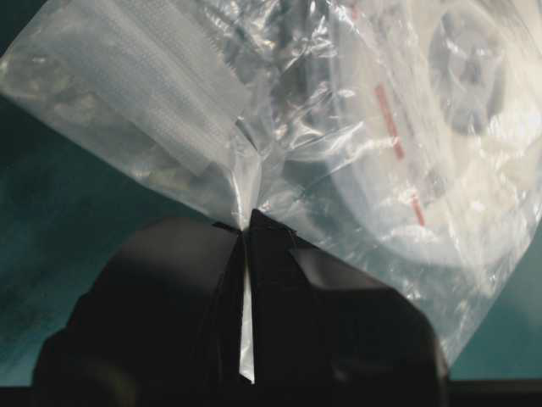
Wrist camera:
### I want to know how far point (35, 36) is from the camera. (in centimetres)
Roughly 15.4 centimetres.

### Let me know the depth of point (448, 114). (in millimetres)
Roughly 226 millimetres.

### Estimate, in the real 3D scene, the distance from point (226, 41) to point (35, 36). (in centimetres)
Roughly 5.8 centimetres.

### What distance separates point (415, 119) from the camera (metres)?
Roughly 0.212 metres.

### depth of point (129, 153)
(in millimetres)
Roughly 170 millimetres.

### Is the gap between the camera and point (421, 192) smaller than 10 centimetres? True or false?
False.

